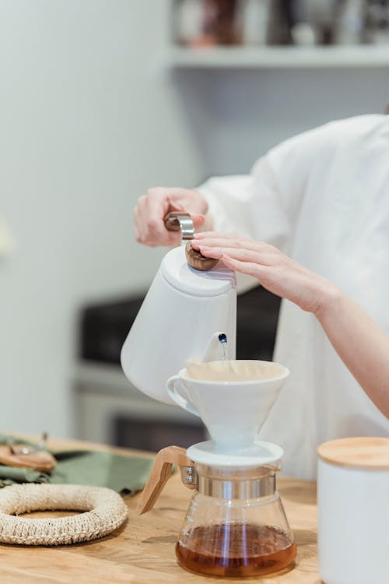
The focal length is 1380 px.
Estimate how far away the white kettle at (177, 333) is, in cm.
149.1
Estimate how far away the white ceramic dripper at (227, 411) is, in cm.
139.2
